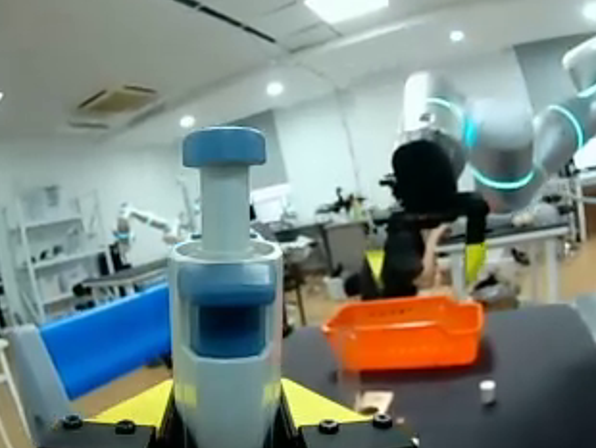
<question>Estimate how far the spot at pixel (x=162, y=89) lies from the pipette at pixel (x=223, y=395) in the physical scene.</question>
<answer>4.6 m</answer>
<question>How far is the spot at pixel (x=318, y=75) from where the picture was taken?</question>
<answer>4.8 m</answer>
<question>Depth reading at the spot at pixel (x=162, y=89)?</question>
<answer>4.2 m</answer>
